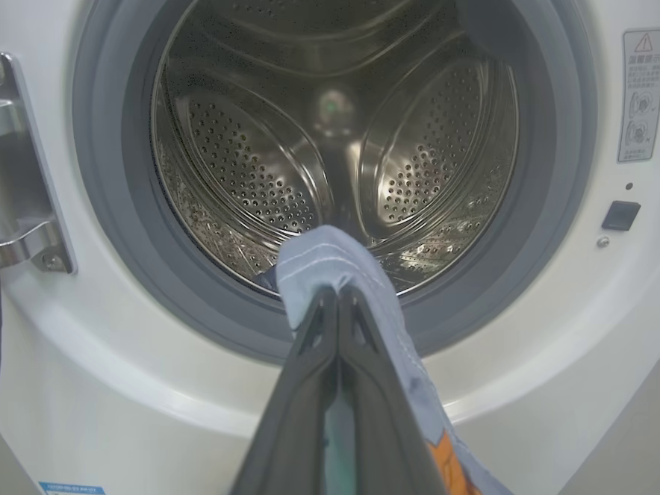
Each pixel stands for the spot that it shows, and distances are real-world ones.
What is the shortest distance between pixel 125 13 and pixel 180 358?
24.1cm

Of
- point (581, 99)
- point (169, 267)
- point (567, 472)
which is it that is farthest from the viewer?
point (567, 472)

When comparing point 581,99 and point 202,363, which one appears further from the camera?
point 202,363

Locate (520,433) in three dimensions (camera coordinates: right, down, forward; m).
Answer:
(0.180, 0.176, 0.340)

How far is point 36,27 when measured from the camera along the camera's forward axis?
181 millimetres

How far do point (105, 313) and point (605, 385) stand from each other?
413 mm

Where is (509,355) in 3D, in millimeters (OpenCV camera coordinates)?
(154, 93, 307)

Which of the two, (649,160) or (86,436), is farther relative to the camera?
(86,436)

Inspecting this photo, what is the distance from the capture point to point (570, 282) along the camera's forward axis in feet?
0.885

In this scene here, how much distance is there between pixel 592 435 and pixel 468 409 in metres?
0.142

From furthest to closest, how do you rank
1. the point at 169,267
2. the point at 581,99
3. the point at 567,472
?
the point at 567,472 → the point at 169,267 → the point at 581,99

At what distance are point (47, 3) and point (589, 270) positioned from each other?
0.375 m

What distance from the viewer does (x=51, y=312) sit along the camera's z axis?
269 millimetres

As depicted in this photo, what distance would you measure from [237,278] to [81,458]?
0.728 ft

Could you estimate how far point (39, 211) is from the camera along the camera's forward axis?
231mm

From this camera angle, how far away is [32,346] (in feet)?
0.894

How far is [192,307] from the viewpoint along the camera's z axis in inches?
10.87

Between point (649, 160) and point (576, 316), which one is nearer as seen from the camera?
point (649, 160)

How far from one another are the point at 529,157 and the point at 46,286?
0.348 meters

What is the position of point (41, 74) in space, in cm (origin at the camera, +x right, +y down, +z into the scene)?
(-15.5, -9.3, 19.3)

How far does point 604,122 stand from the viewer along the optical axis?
208 mm

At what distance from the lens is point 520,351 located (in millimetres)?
304

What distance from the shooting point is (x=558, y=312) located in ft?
0.931
